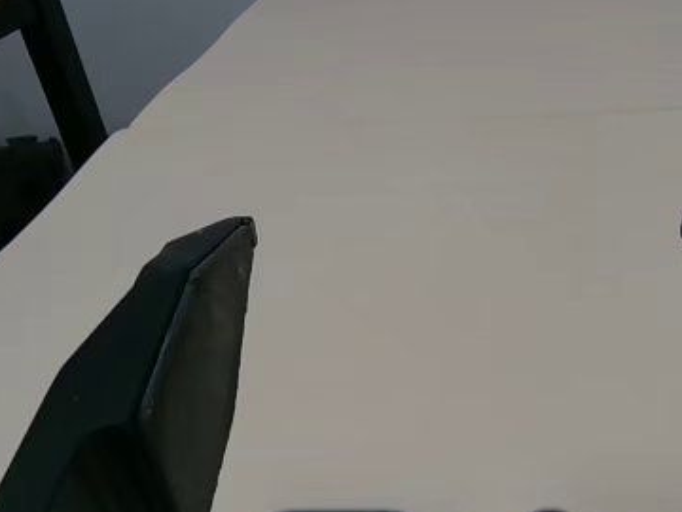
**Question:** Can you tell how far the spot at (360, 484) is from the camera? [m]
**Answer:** 0.223 m

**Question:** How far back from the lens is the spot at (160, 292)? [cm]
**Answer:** 9.9 cm

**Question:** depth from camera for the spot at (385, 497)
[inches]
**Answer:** 8.6 in

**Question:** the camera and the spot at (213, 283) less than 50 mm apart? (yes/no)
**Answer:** No

